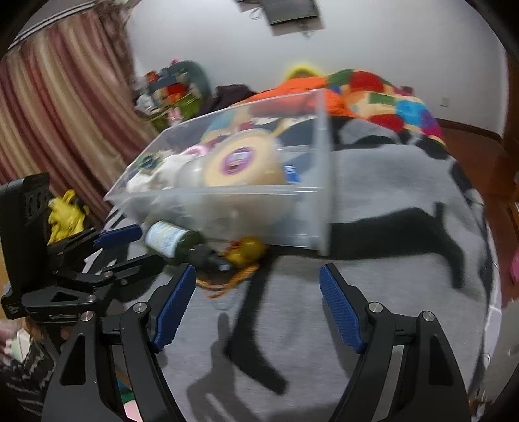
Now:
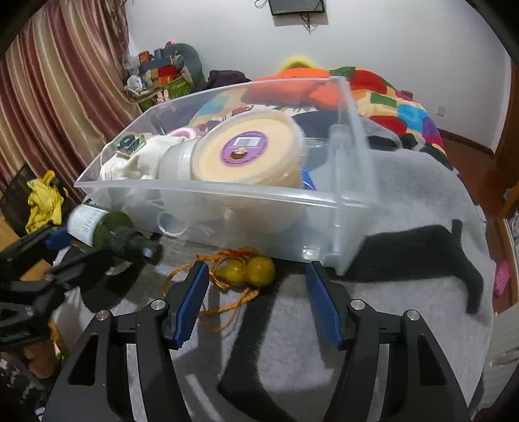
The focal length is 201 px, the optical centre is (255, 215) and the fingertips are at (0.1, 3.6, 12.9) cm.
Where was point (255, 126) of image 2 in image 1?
[246, 143]
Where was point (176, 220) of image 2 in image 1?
[194, 222]
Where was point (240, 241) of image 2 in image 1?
[245, 233]
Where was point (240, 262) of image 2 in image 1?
[242, 249]
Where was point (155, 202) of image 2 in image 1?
[175, 208]
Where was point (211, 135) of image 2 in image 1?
[214, 153]
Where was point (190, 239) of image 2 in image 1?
[207, 236]
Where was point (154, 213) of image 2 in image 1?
[175, 217]
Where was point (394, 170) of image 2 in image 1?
[374, 164]
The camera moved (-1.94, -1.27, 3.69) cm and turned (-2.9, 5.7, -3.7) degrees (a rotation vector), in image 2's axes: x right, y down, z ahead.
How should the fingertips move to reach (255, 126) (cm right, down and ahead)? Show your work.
In image 1: (246, 143)
Lens distortion: small
Corrected for the turn = (246, 143) rotated by (2.9, -5.7, 3.7) degrees = (231, 130)
Parallax in x = 231 − 255 = -24 px
Pixels from centre = 231 − 255 = -24 px
Depth = (focal length × move right − pixels from centre × move ahead) ÷ parallax = (201 × (-1.94) − (-24) × 3.69) ÷ (-24) = (-389.94 − (-88.56)) ÷ (-24) = -301.38 ÷ (-24) = 12.6 cm
Right of the camera ≈ 0.0 cm
Down from the camera ≈ -6.0 cm
Offset = (right, down, depth) − fingertips = (0.0, -6.0, 12.6) − (0.1, 3.6, 12.9) = (-0.1, -9.6, -0.3) cm
Between the fingers? no
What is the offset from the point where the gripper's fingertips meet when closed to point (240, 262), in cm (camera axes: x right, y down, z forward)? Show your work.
In image 1: (242, 249)
Lens distortion: small
Corrected for the turn = (242, 249) rotated by (2.9, -5.7, 3.7) degrees = (220, 237)
Parallax in y = 237 − 262 = -25 px
Pixels from centre = 237 − 215 = 22 px
Depth = (focal length × move down − pixels from centre × move ahead) ÷ parallax = (201 × (-1.27) − 22 × 3.69) ÷ (-25) = (-255.27 − 81.18) ÷ (-25) = -336.45 ÷ (-25) = 13.5 cm
Right of the camera = (x − centre x) × depth ÷ focal length = (240 − 255) × 13.5 ÷ 201 = -1.0 cm
Down from the camera = (y − centre y) × depth ÷ focal length = (262 − 215) × 13.5 ÷ 201 = 3.2 cm
Offset = (right, down, depth) − fingertips = (-1.0, 3.2, 13.5) − (0.1, 3.6, 12.9) = (-1.1, -0.4, 0.6) cm
Between the fingers? maybe
